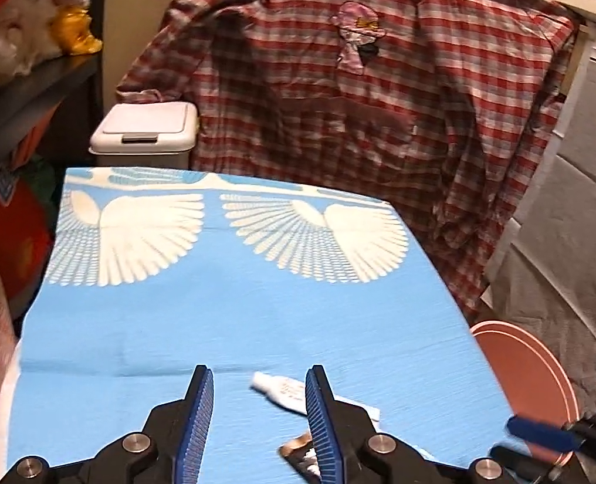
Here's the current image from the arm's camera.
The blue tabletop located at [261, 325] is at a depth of 336 mm.
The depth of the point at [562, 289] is 482 mm.
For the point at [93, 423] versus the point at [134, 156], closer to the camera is the point at [93, 423].
